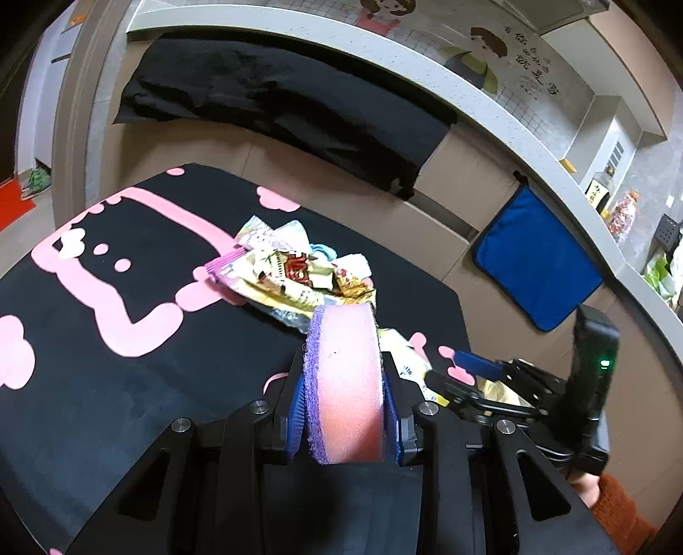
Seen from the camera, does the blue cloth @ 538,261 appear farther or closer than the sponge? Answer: farther
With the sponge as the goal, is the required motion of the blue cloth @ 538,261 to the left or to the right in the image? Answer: left
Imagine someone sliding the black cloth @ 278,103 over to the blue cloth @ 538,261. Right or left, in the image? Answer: right
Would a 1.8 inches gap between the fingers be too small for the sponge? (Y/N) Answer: N
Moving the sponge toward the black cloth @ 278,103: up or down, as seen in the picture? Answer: up
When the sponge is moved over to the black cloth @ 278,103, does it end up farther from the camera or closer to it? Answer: farther
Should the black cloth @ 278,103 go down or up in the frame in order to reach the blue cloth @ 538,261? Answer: down
